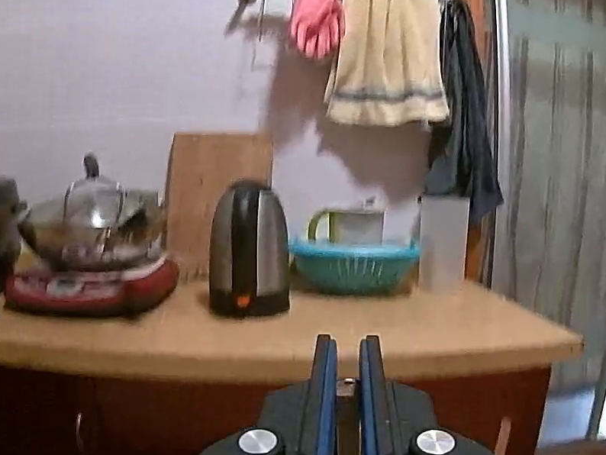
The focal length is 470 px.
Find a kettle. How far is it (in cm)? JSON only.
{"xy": [249, 240], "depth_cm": 76.1}
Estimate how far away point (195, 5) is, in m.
1.092
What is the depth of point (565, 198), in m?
1.615
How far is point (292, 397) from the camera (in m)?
0.097
